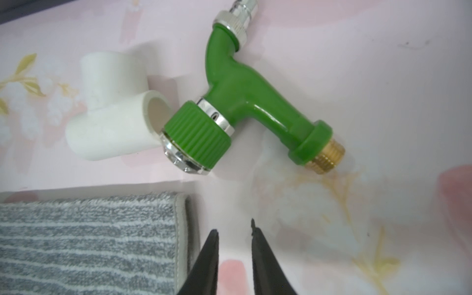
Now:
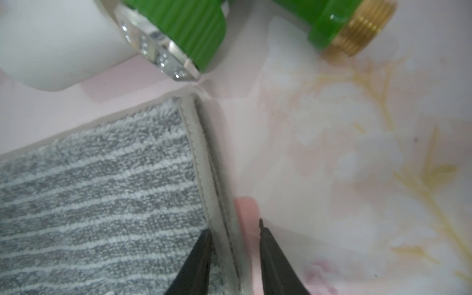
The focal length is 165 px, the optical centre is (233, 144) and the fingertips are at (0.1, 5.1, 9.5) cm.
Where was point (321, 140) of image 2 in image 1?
[297, 223]
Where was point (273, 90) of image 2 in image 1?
[263, 179]
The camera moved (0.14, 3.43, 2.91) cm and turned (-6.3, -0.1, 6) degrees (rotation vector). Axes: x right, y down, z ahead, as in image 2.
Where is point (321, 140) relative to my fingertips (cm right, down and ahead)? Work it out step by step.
Same point in image 1: (297, 223)
Lens distortion: small, but non-square pixels can throw off triangulation
Depth ~ 8.7 cm
Right of the camera = (x - centre x) * depth / focal length = (321 - 233) * 8.7 / 165 = 4.6 cm
Down from the camera = (y - centre y) * depth / focal length = (140 - 144) * 8.7 / 165 = -0.2 cm
Offset = (right, down, depth) - fingertips = (4.6, -0.2, 8.7) - (0.1, 5.1, 9.5) = (4.5, -5.3, -0.8) cm
Between the fingers? no
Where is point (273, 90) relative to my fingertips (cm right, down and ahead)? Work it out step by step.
Same point in image 1: (263, 179)
Lens distortion: small, but non-square pixels can throw off triangulation
Depth ~ 8.8 cm
Right of the camera ~ 2.1 cm
Down from the camera ~ -2.7 cm
Offset = (right, down, depth) - fingertips = (2.1, -2.7, 8.8) - (0.1, 5.1, 9.5) = (2.0, -7.8, -0.7) cm
Between the fingers? no
